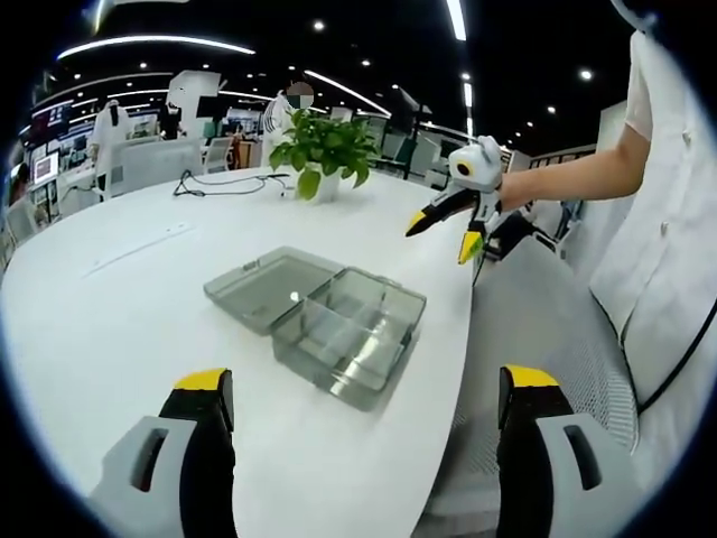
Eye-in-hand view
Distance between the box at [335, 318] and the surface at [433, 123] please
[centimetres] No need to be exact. 577 cm
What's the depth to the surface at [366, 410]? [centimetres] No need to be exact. 19 cm
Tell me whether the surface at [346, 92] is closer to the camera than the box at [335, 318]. no
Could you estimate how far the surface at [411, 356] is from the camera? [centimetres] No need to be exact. 26 cm
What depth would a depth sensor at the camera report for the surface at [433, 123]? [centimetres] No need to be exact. 459 cm
